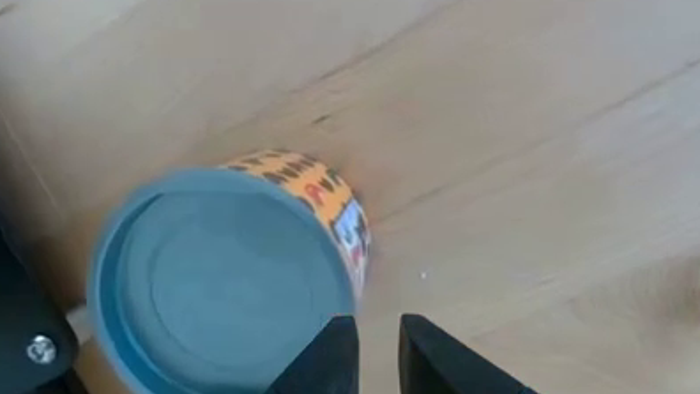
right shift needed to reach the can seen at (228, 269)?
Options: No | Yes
No
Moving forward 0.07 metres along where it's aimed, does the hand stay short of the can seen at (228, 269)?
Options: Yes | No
No
